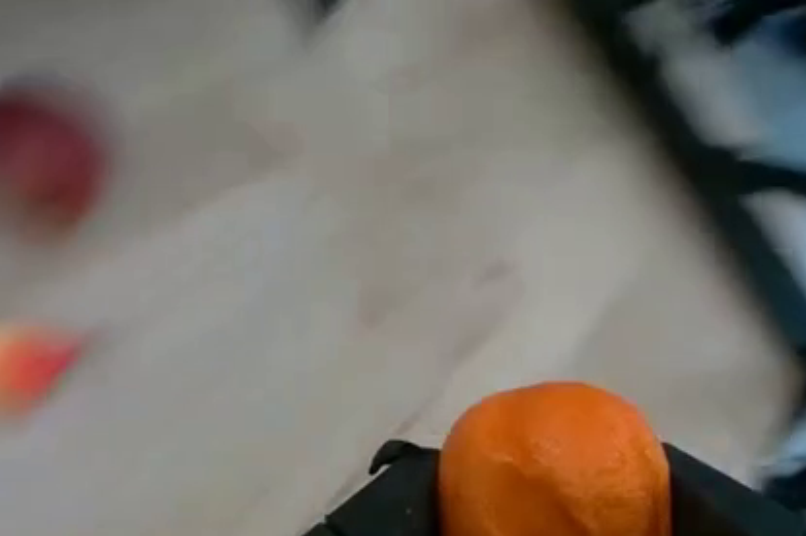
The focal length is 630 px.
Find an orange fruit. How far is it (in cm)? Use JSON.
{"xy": [552, 459], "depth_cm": 8.8}
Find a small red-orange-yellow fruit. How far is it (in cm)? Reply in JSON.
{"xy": [12, 360], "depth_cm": 21.1}
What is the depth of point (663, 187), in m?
0.501
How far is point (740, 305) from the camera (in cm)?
52.4
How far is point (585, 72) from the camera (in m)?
0.482
